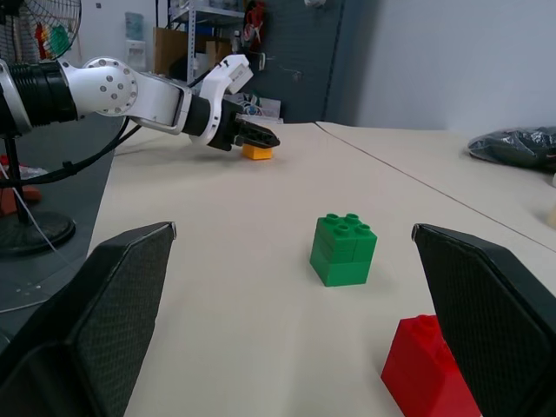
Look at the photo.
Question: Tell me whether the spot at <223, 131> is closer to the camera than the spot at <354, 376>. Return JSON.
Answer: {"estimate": false}

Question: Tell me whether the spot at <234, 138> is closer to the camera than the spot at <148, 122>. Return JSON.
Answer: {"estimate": false}

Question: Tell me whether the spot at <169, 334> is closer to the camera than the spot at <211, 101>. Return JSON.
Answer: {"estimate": true}

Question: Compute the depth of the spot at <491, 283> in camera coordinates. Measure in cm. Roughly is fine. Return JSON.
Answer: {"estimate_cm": 7}

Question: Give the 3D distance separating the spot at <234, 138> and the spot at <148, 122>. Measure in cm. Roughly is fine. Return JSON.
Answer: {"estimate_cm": 11}

